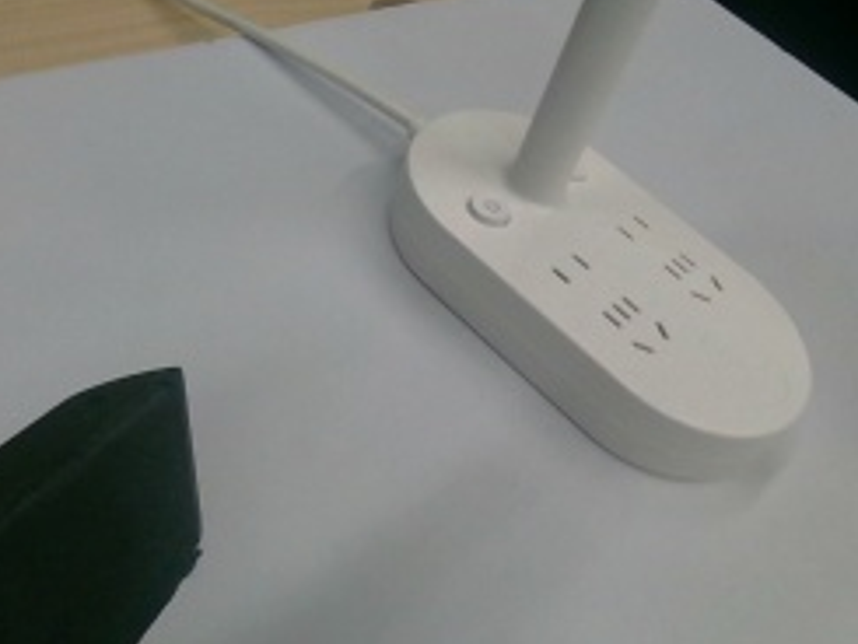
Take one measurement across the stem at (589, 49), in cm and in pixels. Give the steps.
Physical size: about 2.0 cm
Endpoints: (570, 40), (626, 68)
Size in the image = sqrt((626 - 570)^2 + (68 - 40)^2) = 63 px
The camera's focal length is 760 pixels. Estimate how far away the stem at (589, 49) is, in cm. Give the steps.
Depth = focal length * physical size / size in the image = 760 * 2.0 / 63 = 24.1 cm
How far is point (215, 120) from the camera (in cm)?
30.8
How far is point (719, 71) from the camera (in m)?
0.495
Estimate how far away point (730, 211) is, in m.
0.391
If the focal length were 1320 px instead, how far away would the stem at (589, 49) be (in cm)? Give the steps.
Depth = focal length * physical size / size in the image = 1320 * 2.0 / 63 = 41.9 cm
